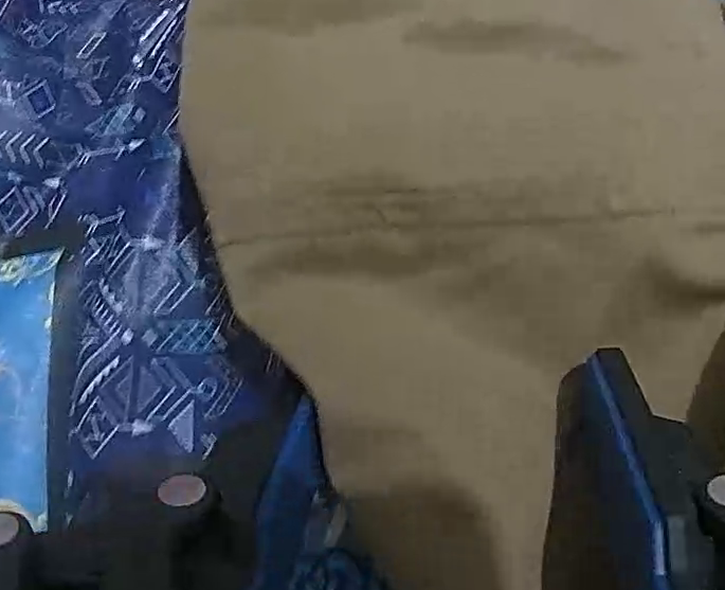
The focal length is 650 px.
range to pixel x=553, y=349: 12.3cm
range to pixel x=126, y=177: 17.5cm
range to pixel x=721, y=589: 6.1cm
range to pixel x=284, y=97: 13.1cm
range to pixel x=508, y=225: 12.4cm
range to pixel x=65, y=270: 17.2cm
